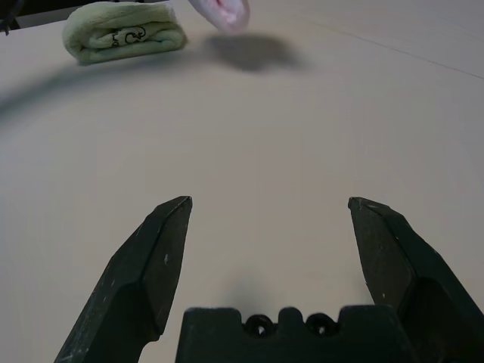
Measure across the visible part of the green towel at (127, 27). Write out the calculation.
Physical span: about 17.5 cm
Endpoints: (63, 37), (176, 20)
Span in pixels = sqrt((176 - 63)^2 + (37 - 20)^2) = 114 px
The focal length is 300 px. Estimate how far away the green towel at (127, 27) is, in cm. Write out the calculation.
Depth = focal length * physical span / span in pixels = 300 * 17.5 / 114 = 46.1 cm
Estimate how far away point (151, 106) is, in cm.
34.7
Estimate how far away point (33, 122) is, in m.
0.33
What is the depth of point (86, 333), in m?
0.07
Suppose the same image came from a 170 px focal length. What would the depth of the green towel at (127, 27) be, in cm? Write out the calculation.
Depth = focal length * physical span / span in pixels = 170 * 17.5 / 114 = 26.1 cm
